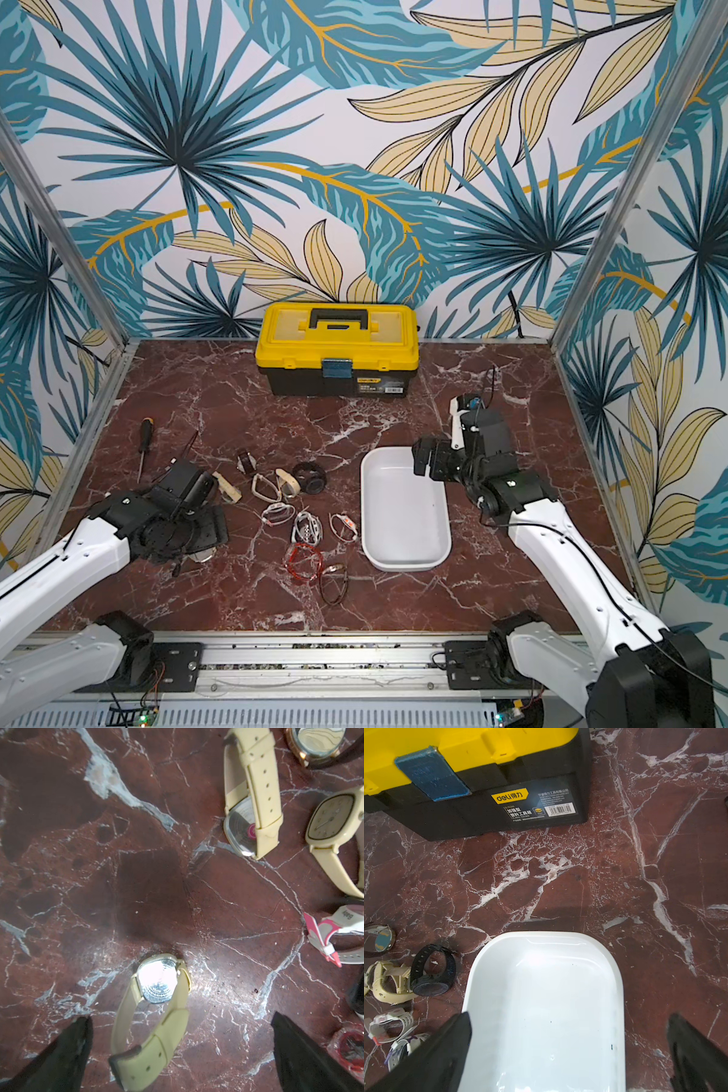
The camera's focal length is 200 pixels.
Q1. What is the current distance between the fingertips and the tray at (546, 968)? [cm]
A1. 17.1 cm.

